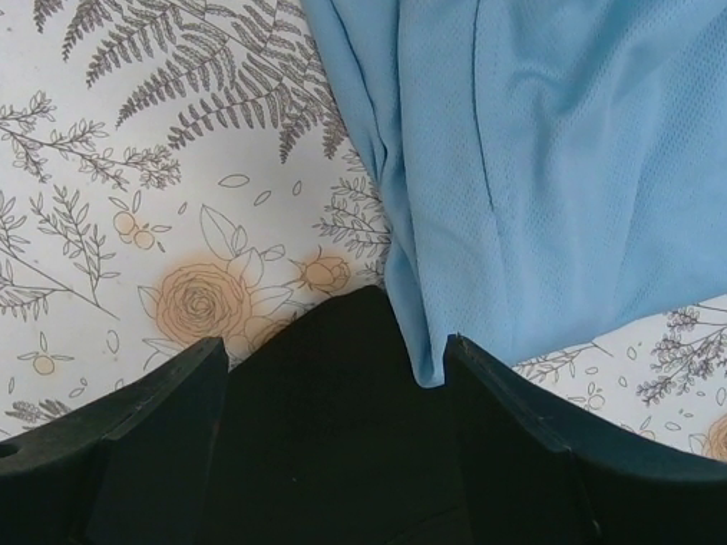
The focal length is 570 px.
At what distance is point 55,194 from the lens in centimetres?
22.5

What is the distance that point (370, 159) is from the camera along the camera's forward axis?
0.230 metres

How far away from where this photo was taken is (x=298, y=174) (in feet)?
0.766

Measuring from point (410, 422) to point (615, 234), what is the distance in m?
0.117

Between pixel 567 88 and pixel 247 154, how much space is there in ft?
0.408

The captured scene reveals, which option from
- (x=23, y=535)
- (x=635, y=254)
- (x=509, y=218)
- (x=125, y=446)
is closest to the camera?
(x=23, y=535)

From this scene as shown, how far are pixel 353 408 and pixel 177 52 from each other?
164 millimetres

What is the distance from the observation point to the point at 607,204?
225mm

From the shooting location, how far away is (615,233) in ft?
0.754

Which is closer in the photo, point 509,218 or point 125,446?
point 125,446

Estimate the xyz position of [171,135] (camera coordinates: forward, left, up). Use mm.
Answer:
(224, 77, 55)

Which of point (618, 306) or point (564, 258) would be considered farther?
point (618, 306)

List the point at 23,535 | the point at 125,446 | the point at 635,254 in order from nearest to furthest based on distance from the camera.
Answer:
the point at 23,535, the point at 125,446, the point at 635,254

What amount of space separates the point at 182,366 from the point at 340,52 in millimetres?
145

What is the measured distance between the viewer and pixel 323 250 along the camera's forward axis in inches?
9.59

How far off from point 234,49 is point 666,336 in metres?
0.234

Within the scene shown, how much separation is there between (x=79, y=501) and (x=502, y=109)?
0.614ft

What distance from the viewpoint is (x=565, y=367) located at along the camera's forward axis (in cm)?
27.3

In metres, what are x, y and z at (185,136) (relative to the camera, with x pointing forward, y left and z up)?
(0.224, 0.072, 0.055)

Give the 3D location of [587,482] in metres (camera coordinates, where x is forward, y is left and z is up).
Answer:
(0.065, -0.025, -0.024)

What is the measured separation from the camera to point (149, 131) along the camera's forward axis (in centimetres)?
22.2

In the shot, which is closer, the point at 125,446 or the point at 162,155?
the point at 125,446

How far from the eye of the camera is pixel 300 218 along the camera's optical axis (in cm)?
23.9
